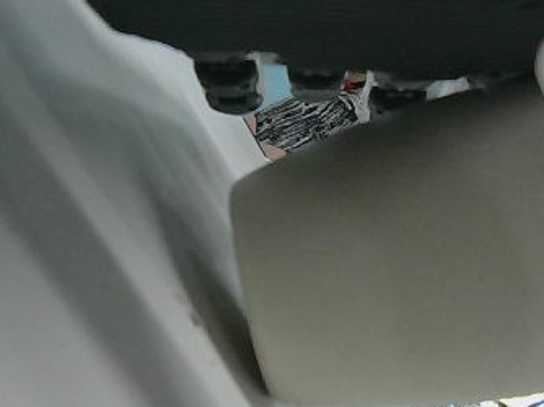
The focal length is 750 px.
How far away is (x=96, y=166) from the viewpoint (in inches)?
5.71

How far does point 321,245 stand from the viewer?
13.2 cm

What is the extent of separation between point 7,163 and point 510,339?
3.27 inches

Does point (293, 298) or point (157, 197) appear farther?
point (157, 197)

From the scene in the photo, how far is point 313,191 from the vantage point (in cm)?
13.5

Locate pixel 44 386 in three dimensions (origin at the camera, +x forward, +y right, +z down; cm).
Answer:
(8.5, -2.6, 2.1)

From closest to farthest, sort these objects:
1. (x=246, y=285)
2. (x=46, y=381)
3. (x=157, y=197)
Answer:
1. (x=46, y=381)
2. (x=246, y=285)
3. (x=157, y=197)

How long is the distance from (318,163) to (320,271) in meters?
0.020

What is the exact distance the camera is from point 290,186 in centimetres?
13.9

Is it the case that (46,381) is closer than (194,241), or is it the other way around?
(46,381)

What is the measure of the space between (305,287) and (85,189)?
0.042m

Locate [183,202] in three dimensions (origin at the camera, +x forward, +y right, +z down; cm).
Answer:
(19.5, -2.3, 0.0)

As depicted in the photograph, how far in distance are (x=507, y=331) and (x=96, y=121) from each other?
0.093 meters

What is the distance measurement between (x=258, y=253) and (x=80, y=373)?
0.051 metres

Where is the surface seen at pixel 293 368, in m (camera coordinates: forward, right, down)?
(0.144, 0.004, 0.032)

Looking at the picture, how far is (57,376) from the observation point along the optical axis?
0.089m

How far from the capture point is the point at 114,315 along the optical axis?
0.377 feet

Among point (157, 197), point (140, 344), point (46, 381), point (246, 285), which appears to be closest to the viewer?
point (46, 381)

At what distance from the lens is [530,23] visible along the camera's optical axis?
0.087m

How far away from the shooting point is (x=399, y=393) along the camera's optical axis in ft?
0.453

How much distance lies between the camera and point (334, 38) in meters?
0.092

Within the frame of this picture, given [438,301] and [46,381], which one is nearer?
[46,381]

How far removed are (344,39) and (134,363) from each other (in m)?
0.056
